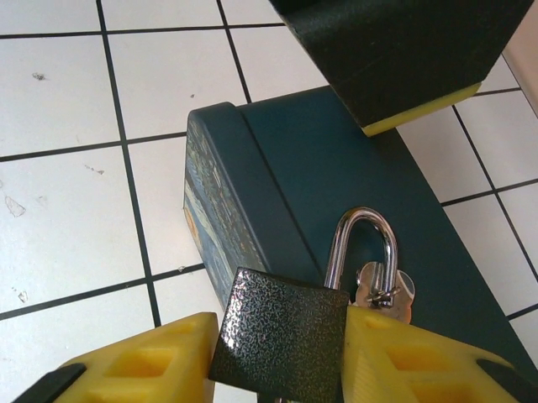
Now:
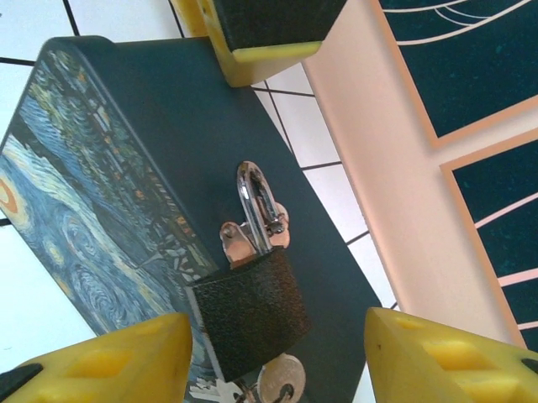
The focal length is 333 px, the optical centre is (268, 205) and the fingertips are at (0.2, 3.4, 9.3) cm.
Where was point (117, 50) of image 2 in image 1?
[235, 114]
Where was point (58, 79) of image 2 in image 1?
[195, 142]
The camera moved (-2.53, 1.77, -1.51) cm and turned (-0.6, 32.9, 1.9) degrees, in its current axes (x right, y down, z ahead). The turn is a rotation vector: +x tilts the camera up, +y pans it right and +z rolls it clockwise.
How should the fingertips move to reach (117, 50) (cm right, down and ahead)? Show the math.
Same point in image 1: (235, 114)
Lens distortion: small
With the camera's turn undone = (235, 114) rotated by (0.6, -32.9, -1.9) degrees = (-3, 90)
Disparity in x = -3 − 117 = -120 px
Pixels from centre = -3 − 268 = -271 px
Depth = (focal length × move right − pixels from centre × move ahead) / disparity = (333 × (-2.53) − (-271) × (-1.51)) / (-120) = (-842.49 − 409.21) / (-120) = -1251.7 / (-120) = 10.4 cm
Right of the camera = (x − centre x) × depth / focal length = (117 − 268) × 10.4 / 333 = -4.7 cm
Down from the camera = (y − centre y) × depth / focal length = (50 − 205) × 10.4 / 333 = -4.8 cm
Offset = (right, down, depth) − fingertips = (-4.7, -4.8, 10.4) − (0.2, 3.4, 9.3) = (-4.9, -8.2, 1.1) cm
Between the fingers? no
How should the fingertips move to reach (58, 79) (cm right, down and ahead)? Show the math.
Same point in image 1: (195, 142)
Lens distortion: small
With the camera's turn undone = (195, 142) rotated by (0.6, -32.9, -1.9) degrees = (-72, 120)
Disparity in x = -72 − 58 = -130 px
Pixels from centre = -72 − 268 = -340 px
Depth = (focal length × move right − pixels from centre × move ahead) / disparity = (333 × (-2.53) − (-340) × (-1.51)) / (-130) = (-842.49 − 513.4) / (-130) = -1355.89 / (-130) = 10.4 cm
Right of the camera = (x − centre x) × depth / focal length = (58 − 268) × 10.4 / 333 = -6.6 cm
Down from the camera = (y − centre y) × depth / focal length = (79 − 205) × 10.4 / 333 = -3.9 cm
Offset = (right, down, depth) − fingertips = (-6.6, -3.9, 10.4) − (0.2, 3.4, 9.3) = (-6.8, -7.3, 1.1) cm
Between the fingers? no
